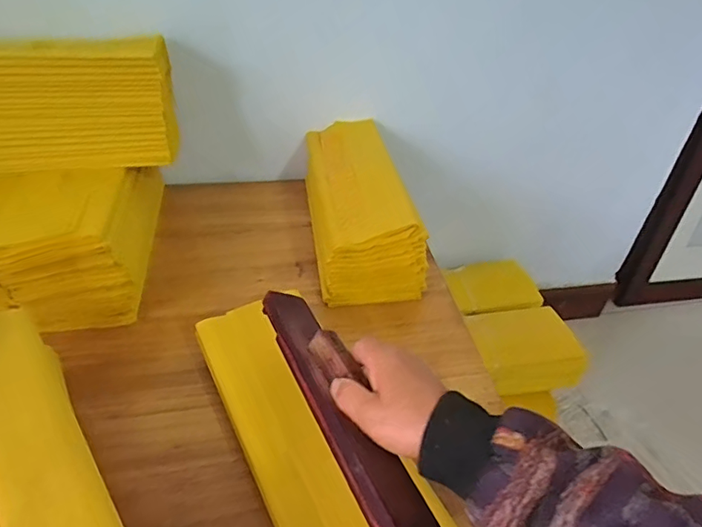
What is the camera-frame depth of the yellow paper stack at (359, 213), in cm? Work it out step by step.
Edges: (355, 121), (383, 303)
True size parallel to the image plane ≈ 27.3 cm
Size in the image = sqrt((383 - 355)^2 + (303 - 121)^2) = 184 px
Focal length ≈ 500 px
Distance from the camera = focal length * true size / size in the image = 500 * 27.3 / 184 = 74.2 cm
